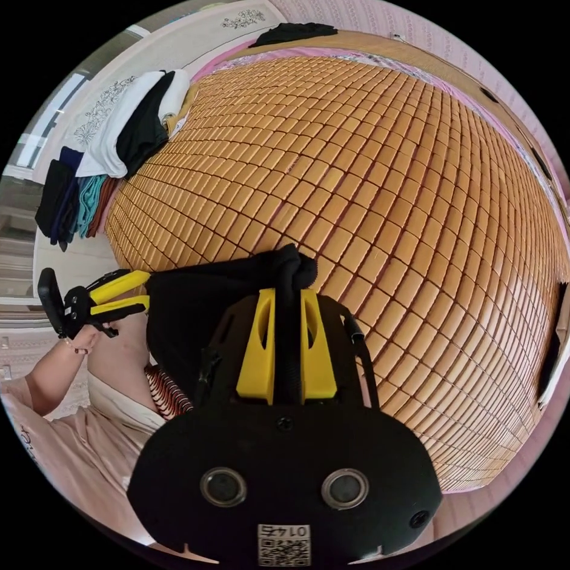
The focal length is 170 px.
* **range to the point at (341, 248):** 0.173 metres
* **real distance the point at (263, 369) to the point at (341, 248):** 0.149 metres
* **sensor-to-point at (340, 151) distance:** 0.179 metres
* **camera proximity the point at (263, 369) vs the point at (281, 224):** the point at (263, 369)
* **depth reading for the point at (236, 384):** 0.058 metres
